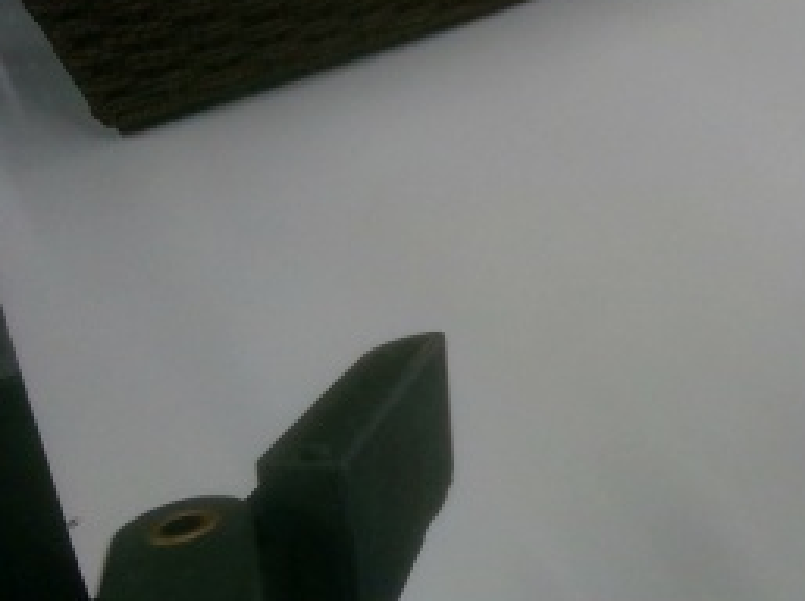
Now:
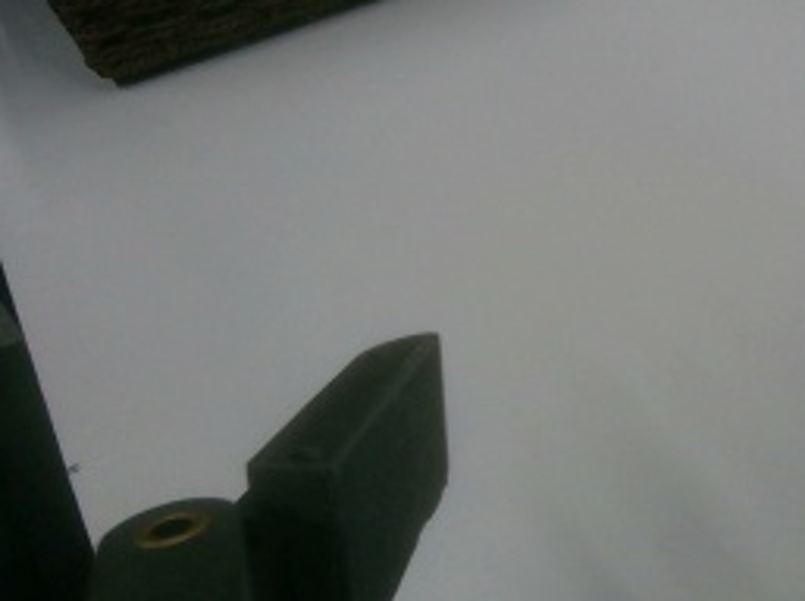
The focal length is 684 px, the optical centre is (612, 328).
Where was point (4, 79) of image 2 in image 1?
[11, 127]
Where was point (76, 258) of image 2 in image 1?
[78, 305]
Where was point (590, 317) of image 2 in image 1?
[579, 370]
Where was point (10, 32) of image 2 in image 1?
[18, 80]
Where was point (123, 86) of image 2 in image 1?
[127, 134]
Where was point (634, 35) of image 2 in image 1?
[624, 92]
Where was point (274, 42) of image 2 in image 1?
[275, 93]
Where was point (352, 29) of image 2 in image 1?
[351, 81]
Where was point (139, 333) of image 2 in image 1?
[138, 381]
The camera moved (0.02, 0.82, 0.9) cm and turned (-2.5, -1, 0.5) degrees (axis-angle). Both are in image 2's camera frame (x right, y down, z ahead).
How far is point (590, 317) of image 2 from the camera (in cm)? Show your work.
Match in image 1: (579, 370)
Lens distortion: small
Without the rotation = (579, 370) rotated by (2.5, 1, -0.5) degrees = (591, 340)
Disparity in y = 340 - 317 = 23 px
Pixels from centre = 340 - 328 = 12 px
Depth = (focal length * move down - pixels from centre * move ahead) / disparity = (684 * 0.82 - 12 * 0.9) / 23 = (560.88 - 10.8) / 23 = 550.08 / 23 = 23.9 cm
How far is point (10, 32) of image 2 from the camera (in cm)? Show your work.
Match in image 1: (18, 80)
Lens distortion: small
Without the rotation = (18, 80) rotated by (2.5, 1, -0.5) degrees = (27, 55)
Disparity in y = 55 - 32 = 23 px
Pixels from centre = 55 - 328 = -273 px
Depth = (focal length * move down - pixels from centre * move ahead) / disparity = (684 * 0.82 - (-273) * 0.9) / 23 = (560.88 - (-245.7)) / 23 = 806.58 / 23 = 35.1 cm
